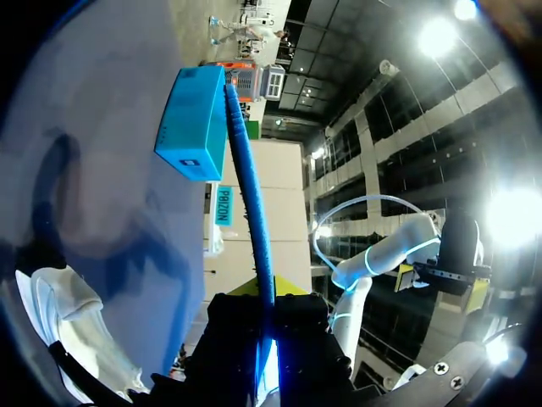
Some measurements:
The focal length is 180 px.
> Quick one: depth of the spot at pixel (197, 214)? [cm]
87.5 cm
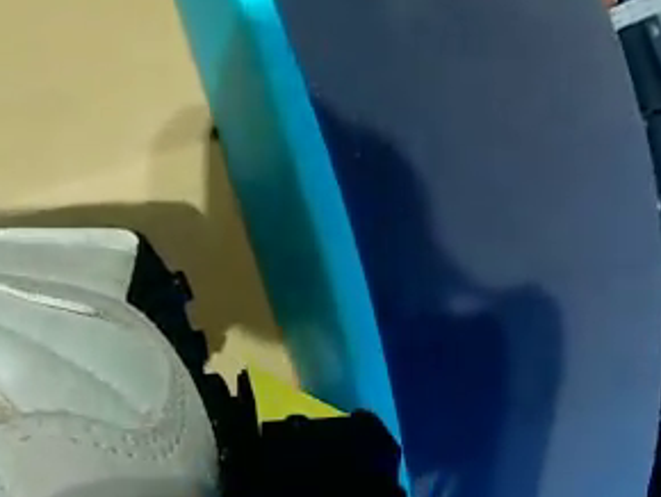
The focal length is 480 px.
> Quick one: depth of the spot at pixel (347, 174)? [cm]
25.4 cm
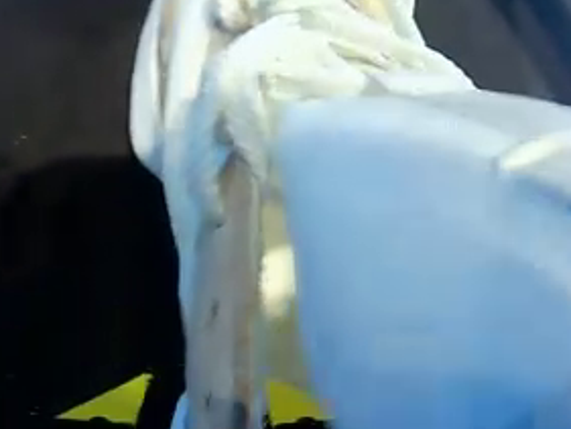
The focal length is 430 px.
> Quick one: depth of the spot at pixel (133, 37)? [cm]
16.9 cm
